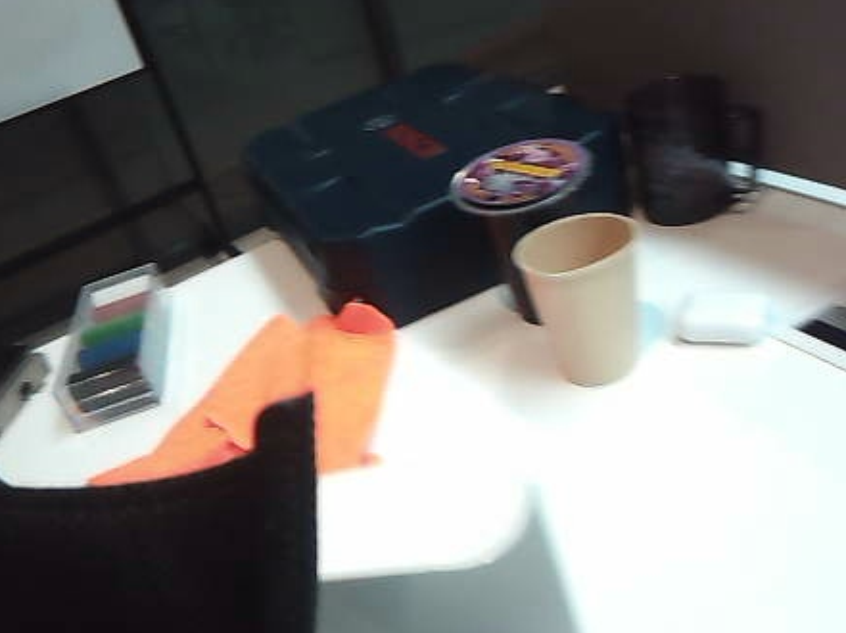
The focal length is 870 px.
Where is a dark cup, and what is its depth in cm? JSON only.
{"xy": [687, 131], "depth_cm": 68.3}
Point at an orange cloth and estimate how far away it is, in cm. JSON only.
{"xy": [332, 355], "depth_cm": 67.7}
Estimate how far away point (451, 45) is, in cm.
298.4
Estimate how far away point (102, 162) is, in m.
2.588
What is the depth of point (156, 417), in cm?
70.6
